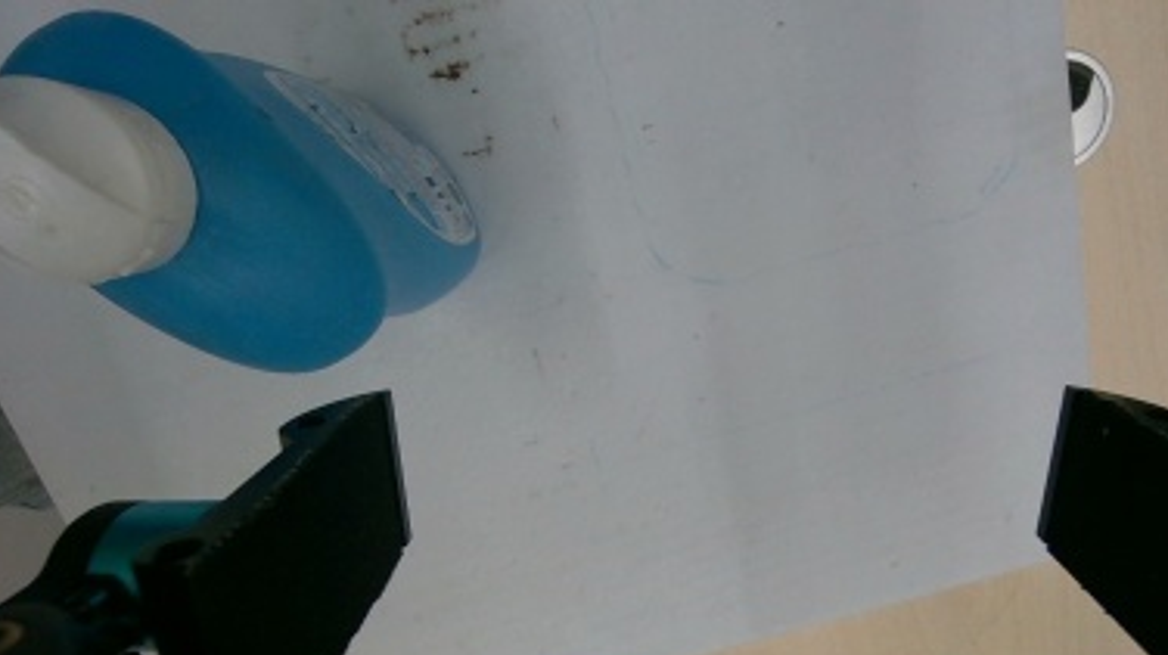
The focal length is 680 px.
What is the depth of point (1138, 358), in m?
0.365
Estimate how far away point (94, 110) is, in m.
0.106
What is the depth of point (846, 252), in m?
0.316
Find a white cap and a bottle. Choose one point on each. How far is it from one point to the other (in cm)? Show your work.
White cap: pixel (94, 184), depth ≈ 10.6 cm
Bottle: pixel (206, 187), depth ≈ 12.5 cm
Offset in the image plane ≈ 0.7 cm
Depth offset = 12.5 - 10.6 = 1.9 cm
Straight-line distance = √(offset in the image plane² + depth offset²) = √(0.7² + 1.9²) = 2.0 cm
